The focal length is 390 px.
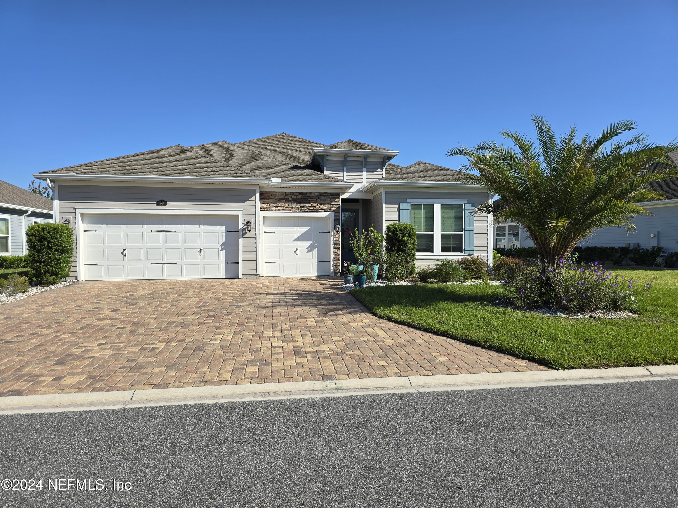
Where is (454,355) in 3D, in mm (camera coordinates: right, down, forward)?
(1605, 1413, 5484)

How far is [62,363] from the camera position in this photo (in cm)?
511

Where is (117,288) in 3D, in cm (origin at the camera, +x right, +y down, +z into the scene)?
(-637, 99, 1132)

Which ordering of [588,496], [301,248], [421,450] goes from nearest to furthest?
[588,496] < [421,450] < [301,248]

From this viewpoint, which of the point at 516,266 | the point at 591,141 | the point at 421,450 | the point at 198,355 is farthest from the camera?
the point at 516,266

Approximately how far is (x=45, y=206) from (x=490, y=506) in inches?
1098

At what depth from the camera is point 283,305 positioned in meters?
8.97

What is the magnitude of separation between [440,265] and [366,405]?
1034 cm

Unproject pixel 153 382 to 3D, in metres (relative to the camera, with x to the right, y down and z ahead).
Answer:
(-2.09, 1.45, 4.45)

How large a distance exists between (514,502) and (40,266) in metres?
13.7

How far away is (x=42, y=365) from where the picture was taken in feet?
16.5

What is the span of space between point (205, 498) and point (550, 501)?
6.97 ft

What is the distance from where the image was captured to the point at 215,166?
14.1 metres

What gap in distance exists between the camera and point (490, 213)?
10.2 metres

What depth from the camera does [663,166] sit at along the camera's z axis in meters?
9.46

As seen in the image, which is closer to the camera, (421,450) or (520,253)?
(421,450)

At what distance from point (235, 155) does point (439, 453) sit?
1639 cm

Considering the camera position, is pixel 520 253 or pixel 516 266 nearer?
pixel 516 266

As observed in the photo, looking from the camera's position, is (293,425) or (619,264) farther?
(619,264)

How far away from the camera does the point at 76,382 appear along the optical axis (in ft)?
14.6

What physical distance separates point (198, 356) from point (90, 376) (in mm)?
1259

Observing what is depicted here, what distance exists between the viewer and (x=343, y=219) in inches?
696

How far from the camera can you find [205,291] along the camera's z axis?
35.7ft
